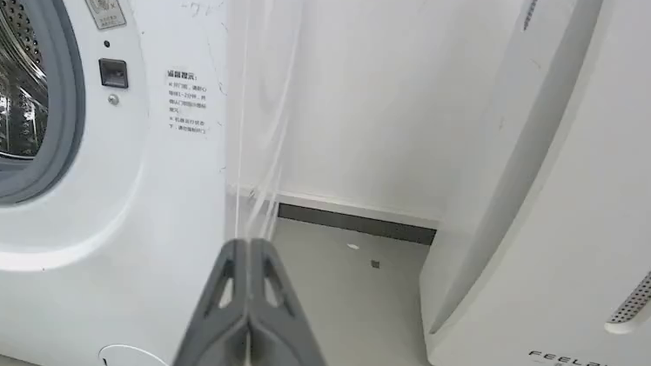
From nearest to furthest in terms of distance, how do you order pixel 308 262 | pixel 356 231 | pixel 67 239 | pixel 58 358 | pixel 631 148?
pixel 67 239 < pixel 631 148 < pixel 58 358 < pixel 308 262 < pixel 356 231

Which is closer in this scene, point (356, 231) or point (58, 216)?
point (58, 216)

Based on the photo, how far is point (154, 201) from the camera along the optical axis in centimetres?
36.2

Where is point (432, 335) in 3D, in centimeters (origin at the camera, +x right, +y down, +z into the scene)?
(17.0, 24.4, 70.5)

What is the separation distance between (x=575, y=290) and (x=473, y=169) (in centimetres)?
20.5

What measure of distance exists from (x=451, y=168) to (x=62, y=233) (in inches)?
28.08

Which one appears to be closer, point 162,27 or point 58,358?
point 162,27

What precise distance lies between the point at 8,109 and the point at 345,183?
64.2 cm

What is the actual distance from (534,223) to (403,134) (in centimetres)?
38.1

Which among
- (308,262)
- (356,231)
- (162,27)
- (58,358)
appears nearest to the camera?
(162,27)

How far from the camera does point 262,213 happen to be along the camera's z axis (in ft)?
2.156

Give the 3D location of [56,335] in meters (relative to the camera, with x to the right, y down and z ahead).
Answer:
(-0.352, 0.199, 0.492)

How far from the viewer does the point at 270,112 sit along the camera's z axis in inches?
21.73

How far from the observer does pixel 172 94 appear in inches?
12.31

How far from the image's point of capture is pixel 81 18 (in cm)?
30.9

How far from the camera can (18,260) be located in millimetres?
436

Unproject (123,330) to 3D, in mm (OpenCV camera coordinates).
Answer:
(-242, 178, 468)

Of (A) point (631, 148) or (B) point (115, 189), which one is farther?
(A) point (631, 148)

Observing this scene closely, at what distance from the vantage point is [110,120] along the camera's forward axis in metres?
0.350

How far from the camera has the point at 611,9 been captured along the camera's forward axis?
427mm

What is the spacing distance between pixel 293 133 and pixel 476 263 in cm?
43.9

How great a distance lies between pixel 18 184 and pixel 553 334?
0.694 metres

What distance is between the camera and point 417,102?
841 mm
